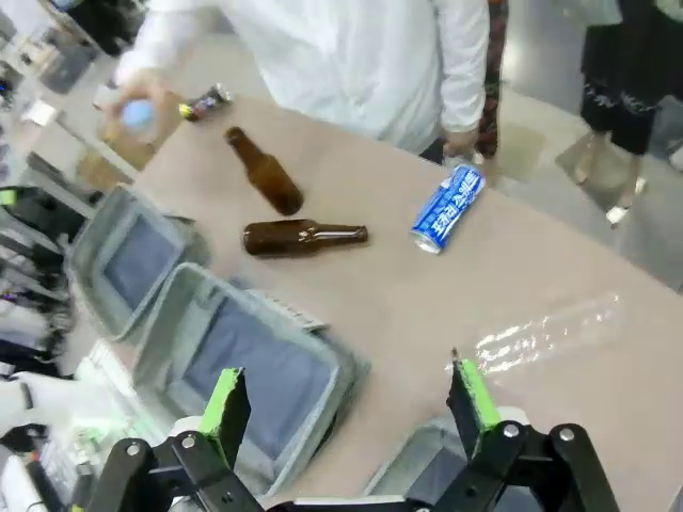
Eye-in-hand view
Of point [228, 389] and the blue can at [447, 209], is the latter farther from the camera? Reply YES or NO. YES.
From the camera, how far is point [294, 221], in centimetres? Roughly 57.0 centimetres.
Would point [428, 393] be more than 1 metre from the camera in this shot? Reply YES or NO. NO.
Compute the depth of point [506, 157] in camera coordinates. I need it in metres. Roughly 1.480 metres.
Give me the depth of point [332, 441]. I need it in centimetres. Roughly 47.9 centimetres.
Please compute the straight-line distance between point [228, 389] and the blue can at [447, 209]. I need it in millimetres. Roughly 435 millimetres.
